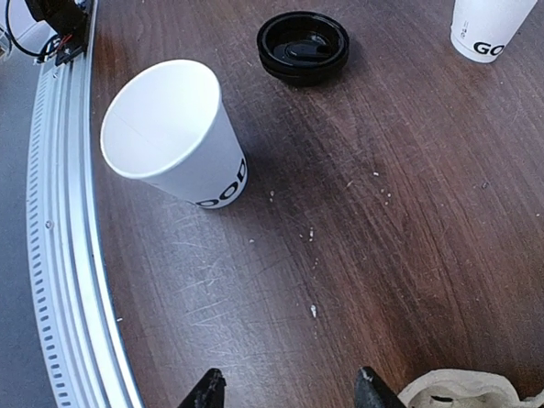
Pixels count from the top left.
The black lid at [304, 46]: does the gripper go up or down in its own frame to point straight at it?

Shift up.

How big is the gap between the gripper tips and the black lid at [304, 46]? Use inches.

Something like 11.7in.

